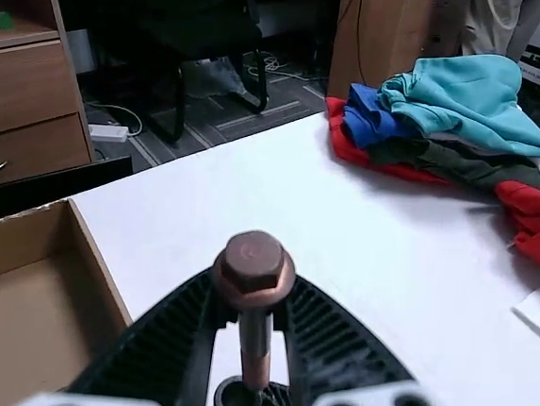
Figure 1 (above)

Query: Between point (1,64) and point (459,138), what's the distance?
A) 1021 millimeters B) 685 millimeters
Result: A
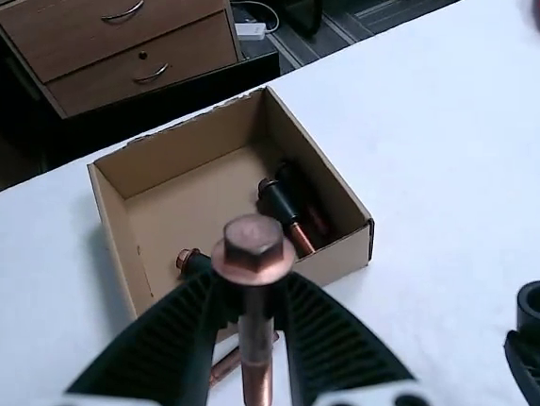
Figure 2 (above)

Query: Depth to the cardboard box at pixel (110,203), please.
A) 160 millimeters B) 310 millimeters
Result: B
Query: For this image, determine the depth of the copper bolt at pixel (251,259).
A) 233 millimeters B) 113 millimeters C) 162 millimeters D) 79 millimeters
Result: B
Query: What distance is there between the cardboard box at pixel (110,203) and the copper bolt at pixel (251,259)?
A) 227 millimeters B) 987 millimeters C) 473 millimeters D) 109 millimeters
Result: A
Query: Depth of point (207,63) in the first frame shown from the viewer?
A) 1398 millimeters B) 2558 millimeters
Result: B
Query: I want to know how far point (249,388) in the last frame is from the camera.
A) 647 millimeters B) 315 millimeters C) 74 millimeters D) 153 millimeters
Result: D
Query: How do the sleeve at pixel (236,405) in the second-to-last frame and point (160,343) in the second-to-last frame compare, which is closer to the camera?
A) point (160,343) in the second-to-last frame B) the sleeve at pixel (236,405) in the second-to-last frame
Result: A
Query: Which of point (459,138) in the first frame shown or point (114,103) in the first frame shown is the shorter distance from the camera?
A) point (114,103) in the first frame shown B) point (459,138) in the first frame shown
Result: B
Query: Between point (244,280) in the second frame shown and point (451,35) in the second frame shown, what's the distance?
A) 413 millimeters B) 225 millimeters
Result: A
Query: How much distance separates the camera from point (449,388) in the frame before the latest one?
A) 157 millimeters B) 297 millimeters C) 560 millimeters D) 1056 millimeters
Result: B
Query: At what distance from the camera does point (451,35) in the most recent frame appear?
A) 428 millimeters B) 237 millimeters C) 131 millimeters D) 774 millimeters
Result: A
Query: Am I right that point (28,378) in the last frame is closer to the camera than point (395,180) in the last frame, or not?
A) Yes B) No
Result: A
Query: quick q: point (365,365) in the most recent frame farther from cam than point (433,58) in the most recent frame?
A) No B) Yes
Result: A
